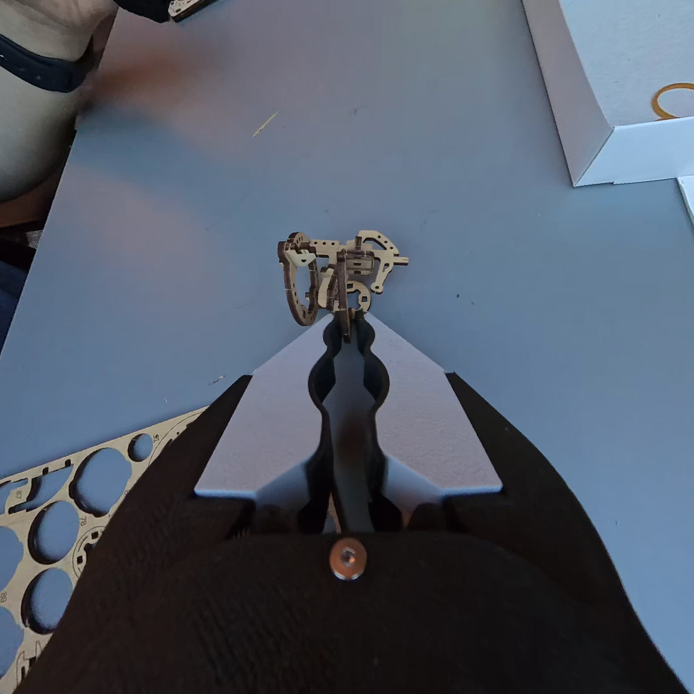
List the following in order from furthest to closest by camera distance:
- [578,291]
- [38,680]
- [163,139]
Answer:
[163,139]
[578,291]
[38,680]

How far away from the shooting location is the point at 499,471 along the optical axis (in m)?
0.067

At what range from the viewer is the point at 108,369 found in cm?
17.6

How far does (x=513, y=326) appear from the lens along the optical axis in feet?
0.477

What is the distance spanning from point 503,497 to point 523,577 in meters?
0.016

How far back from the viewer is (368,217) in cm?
17.5

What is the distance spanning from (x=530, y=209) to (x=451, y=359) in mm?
92

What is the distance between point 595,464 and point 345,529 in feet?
0.350

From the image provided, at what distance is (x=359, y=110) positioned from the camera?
198mm

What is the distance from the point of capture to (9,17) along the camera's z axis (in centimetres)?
17.2

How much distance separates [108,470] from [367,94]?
0.874ft

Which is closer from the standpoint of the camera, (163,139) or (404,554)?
(404,554)

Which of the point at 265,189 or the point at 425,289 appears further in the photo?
the point at 265,189

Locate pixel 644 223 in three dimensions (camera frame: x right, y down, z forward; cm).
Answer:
(14.6, -6.1, 14.8)

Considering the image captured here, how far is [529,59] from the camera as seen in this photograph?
0.187 metres

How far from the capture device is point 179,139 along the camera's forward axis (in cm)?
21.8

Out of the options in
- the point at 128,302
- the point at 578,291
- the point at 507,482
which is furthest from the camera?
the point at 128,302

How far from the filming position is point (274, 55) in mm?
226

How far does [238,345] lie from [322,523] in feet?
0.312

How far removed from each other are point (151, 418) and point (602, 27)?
0.347 metres

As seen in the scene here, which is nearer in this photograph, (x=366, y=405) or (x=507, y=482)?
(x=507, y=482)

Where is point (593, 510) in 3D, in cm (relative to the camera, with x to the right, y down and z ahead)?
(9.7, 6.4, 12.0)

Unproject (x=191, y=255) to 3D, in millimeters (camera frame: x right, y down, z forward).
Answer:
(-93, -55, 188)
